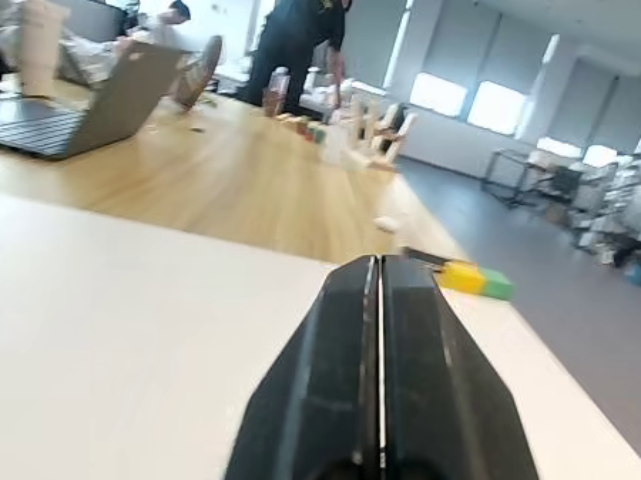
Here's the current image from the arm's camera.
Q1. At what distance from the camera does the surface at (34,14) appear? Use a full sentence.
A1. The surface at (34,14) is at a depth of 999 mm.

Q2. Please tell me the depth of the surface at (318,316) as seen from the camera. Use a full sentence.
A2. In camera coordinates, the surface at (318,316) has a depth of 70 mm.

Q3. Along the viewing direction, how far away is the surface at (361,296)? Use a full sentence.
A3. The range from the camera to the surface at (361,296) is 73 mm.

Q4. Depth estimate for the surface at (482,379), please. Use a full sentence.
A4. From where the picture was taken, the surface at (482,379) is about 61 mm away.

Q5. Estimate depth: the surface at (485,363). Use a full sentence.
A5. In camera coordinates, the surface at (485,363) has a depth of 63 mm.

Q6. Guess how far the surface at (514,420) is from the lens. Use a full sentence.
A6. The distance between the lens and the surface at (514,420) is 59 mm.

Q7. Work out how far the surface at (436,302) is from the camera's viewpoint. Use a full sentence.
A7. The camera is separated from the surface at (436,302) by 70 mm.

